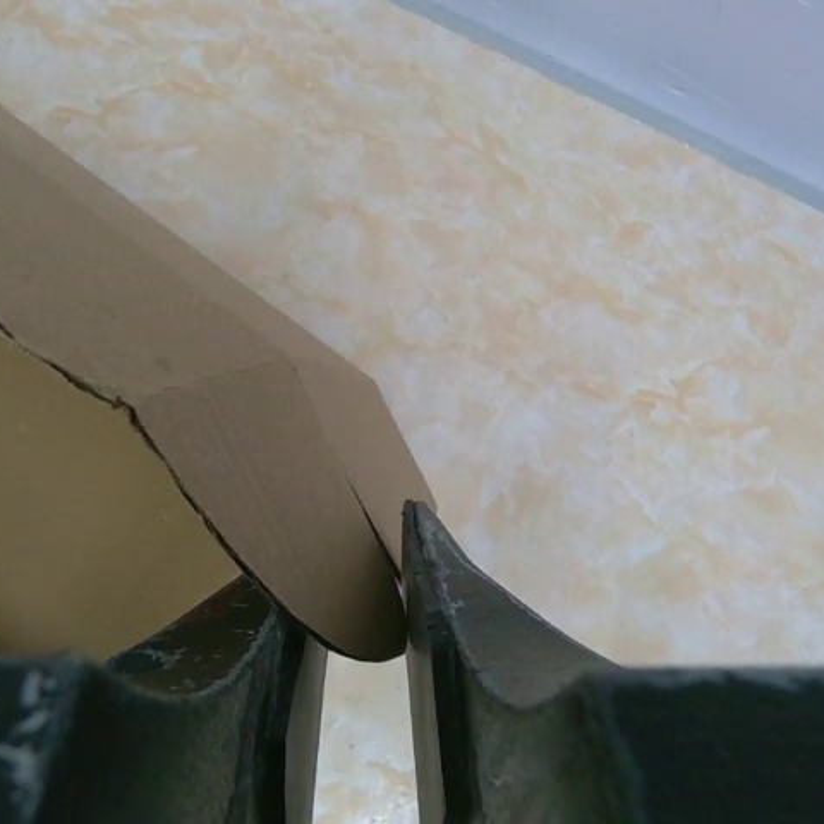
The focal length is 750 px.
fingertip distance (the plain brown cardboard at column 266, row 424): 4.9 centimeters
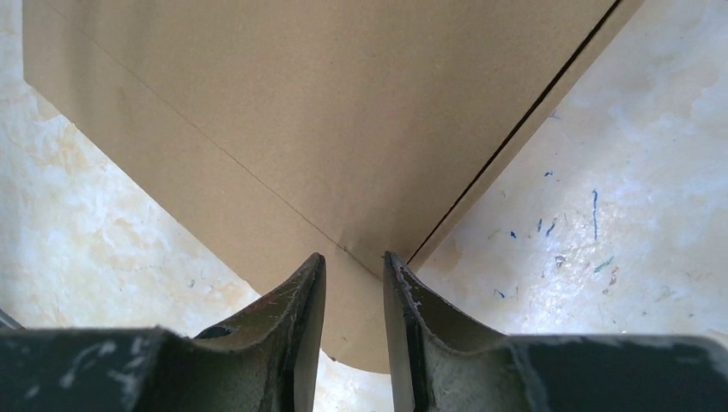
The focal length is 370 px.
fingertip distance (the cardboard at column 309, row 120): 6.2 centimeters
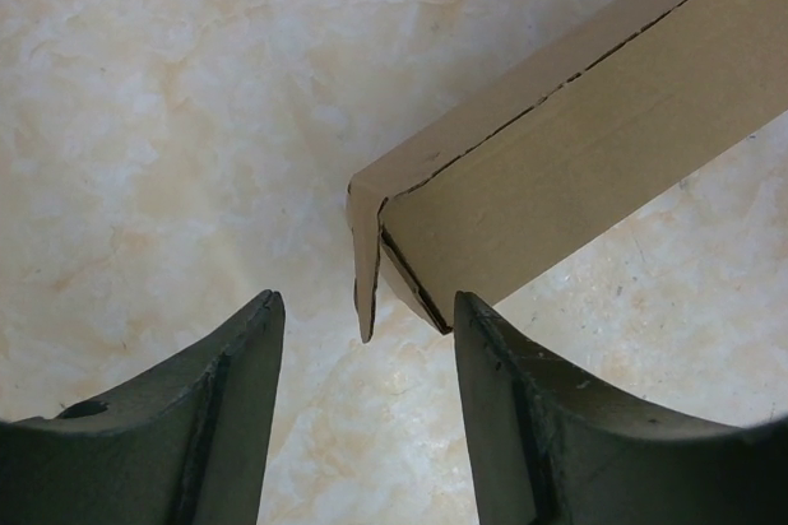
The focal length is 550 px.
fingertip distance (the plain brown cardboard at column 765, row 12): 17.3 centimeters
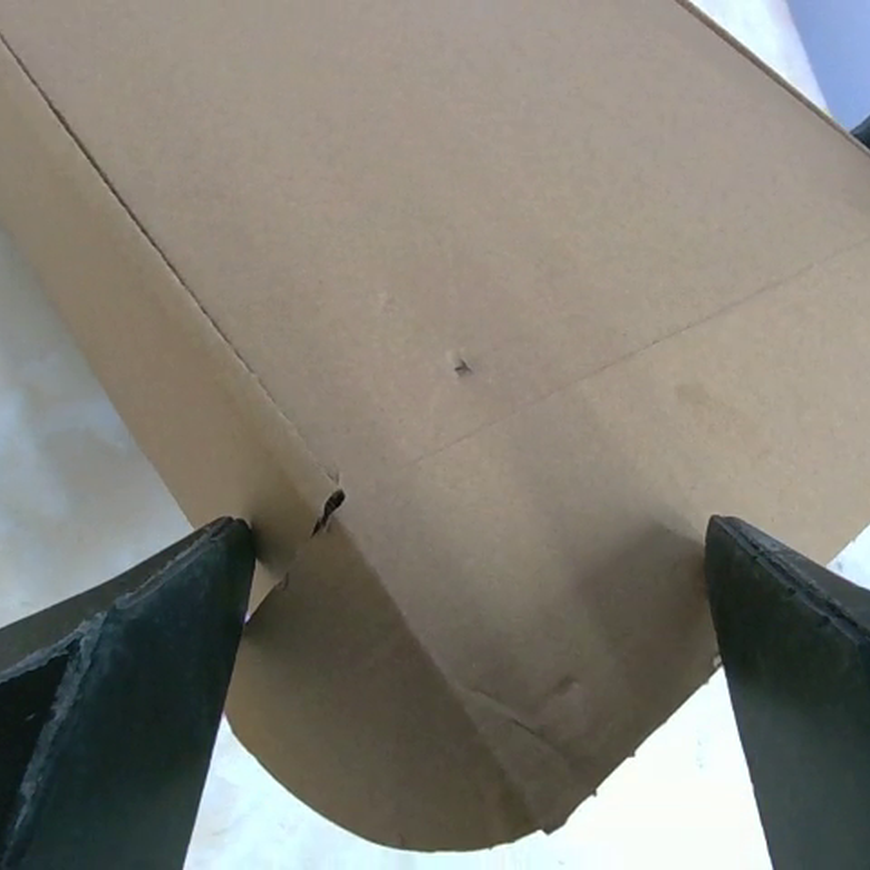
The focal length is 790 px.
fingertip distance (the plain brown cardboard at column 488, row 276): 5.6 centimeters
